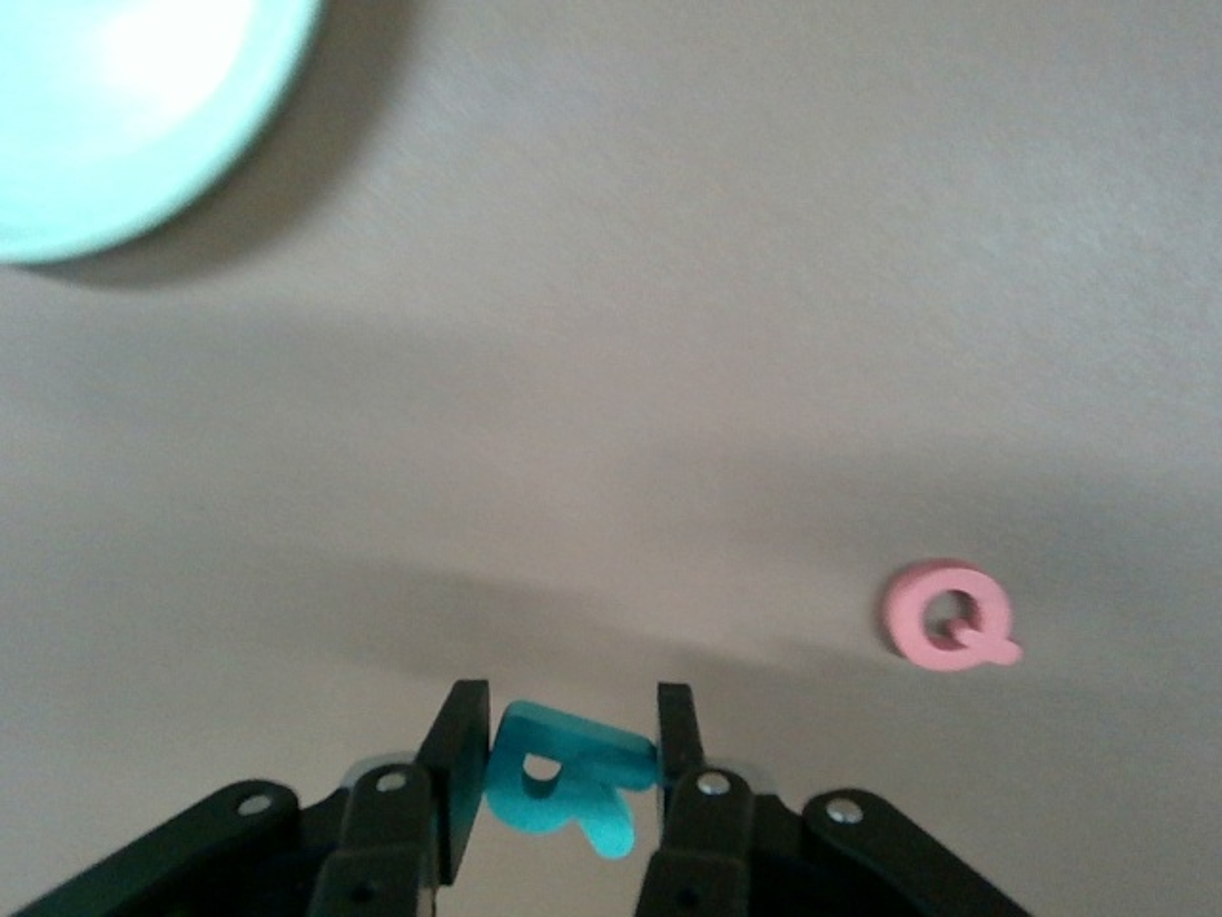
Find a teal letter. Give the pixel, then the depth in centimetres. Answer: 568,780, 15 centimeters
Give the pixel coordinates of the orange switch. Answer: not in this picture
